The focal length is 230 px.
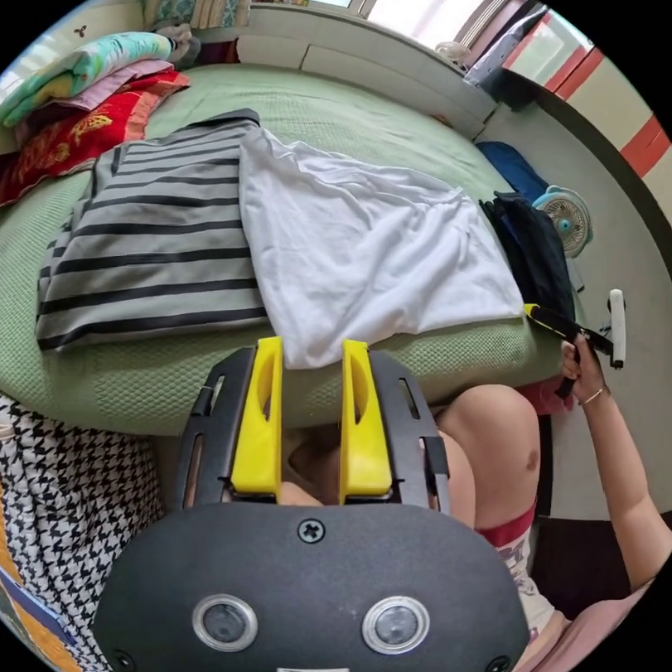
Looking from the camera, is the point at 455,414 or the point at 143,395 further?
the point at 455,414

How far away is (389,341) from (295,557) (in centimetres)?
33.2

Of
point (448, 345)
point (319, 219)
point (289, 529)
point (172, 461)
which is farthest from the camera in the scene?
point (172, 461)

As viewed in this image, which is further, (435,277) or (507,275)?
(507,275)

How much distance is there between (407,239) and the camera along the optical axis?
44.7 cm

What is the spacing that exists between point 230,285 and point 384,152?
0.645 metres

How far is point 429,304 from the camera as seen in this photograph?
15.93 inches

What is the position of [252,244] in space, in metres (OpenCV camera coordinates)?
(-0.108, -0.123, 0.283)

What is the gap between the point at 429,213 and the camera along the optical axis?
0.520 metres

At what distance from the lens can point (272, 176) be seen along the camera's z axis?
32.4cm

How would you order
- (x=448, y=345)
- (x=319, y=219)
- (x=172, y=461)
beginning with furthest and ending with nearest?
(x=172, y=461), (x=448, y=345), (x=319, y=219)

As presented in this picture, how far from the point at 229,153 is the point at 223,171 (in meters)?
0.044

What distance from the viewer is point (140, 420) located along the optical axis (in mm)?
223

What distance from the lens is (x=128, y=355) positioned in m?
0.213

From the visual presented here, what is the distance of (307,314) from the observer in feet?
0.979

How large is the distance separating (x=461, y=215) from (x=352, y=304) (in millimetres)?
518

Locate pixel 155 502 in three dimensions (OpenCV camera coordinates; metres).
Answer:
(-0.529, 0.488, 0.438)

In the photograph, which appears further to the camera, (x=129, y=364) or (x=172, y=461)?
(x=172, y=461)

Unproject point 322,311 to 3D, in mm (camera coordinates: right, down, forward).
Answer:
(-17, -34, 311)

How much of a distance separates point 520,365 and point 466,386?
0.733 ft

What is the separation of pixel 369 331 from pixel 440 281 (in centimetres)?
21.6

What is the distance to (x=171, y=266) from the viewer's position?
0.778ft

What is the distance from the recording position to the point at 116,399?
0.202 metres
